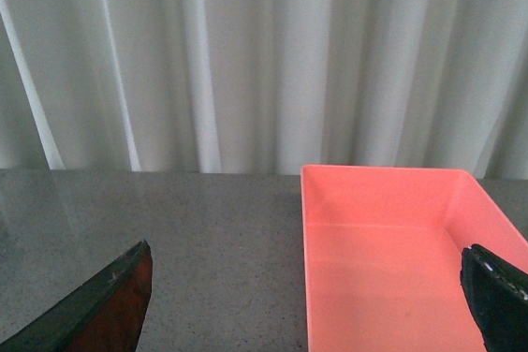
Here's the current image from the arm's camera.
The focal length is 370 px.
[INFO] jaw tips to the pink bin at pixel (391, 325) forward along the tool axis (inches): 8
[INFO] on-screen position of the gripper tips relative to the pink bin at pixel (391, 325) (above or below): above
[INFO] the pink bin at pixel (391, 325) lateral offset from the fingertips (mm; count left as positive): -132
